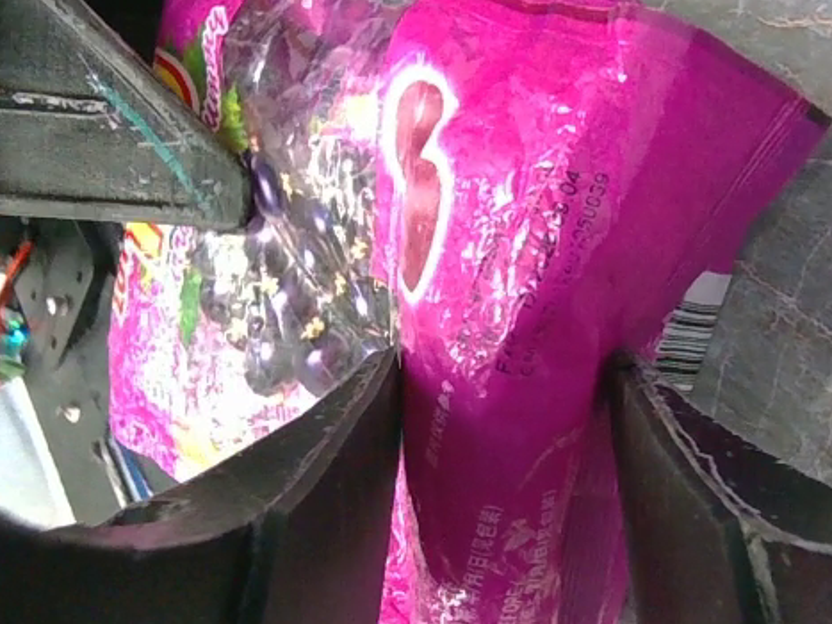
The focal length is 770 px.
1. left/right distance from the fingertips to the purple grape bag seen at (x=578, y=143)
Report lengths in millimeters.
Right 11 millimeters.
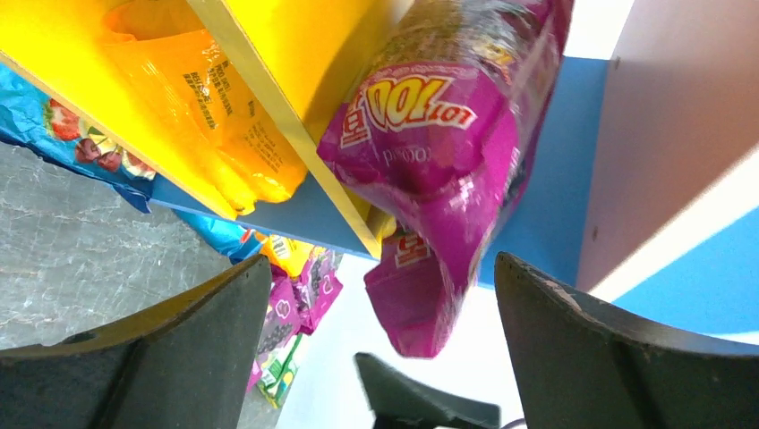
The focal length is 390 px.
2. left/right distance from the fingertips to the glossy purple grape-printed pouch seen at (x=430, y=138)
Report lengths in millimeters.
Right 15 millimeters.
